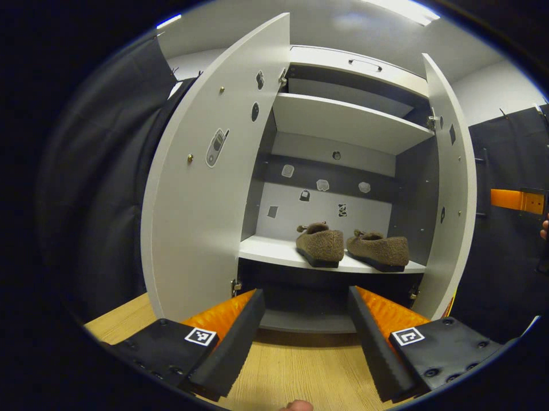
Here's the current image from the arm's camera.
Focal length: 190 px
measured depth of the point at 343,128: 20.3 inches
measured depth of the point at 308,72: 16.9 inches
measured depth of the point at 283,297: 22.2 inches
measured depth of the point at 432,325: 1.9 inches
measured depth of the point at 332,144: 25.1 inches
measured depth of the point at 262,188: 25.5 inches
